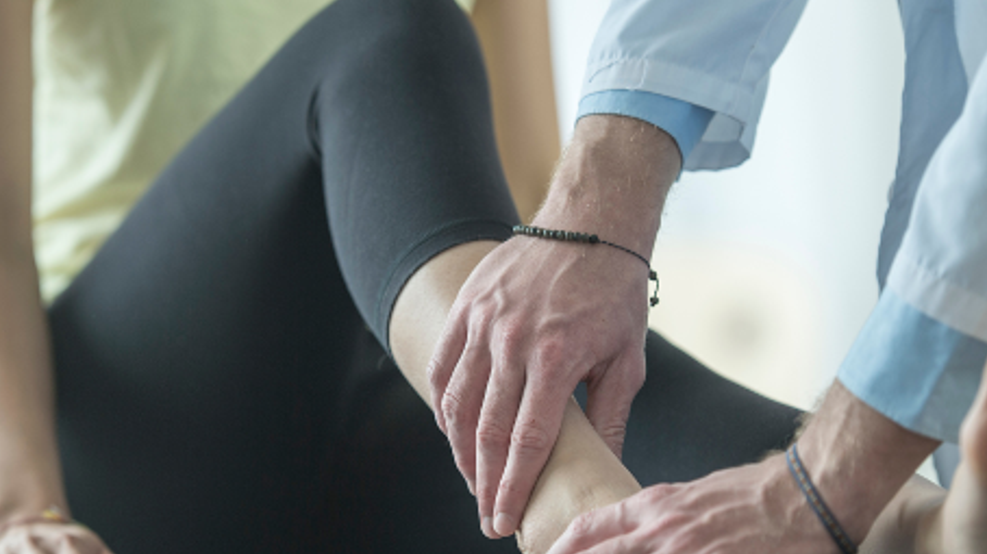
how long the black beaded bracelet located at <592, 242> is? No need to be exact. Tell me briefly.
About 8 cm, I think.

